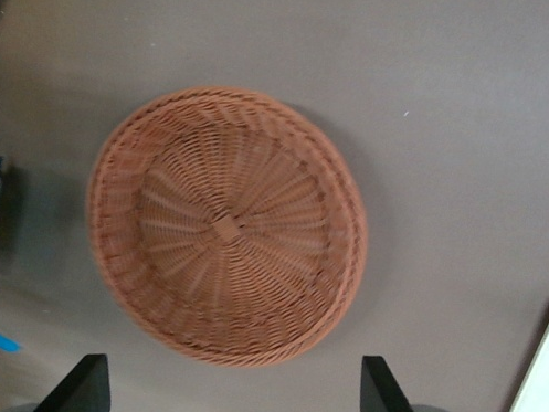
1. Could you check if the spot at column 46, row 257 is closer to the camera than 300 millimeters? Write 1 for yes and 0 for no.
0
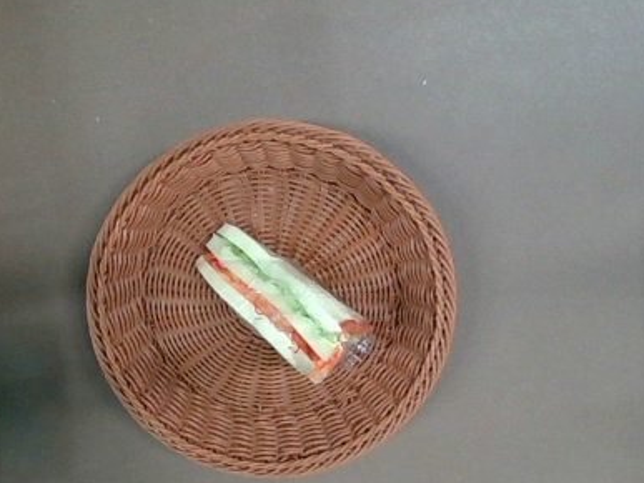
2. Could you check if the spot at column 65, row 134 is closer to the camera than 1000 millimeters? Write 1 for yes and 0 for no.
1
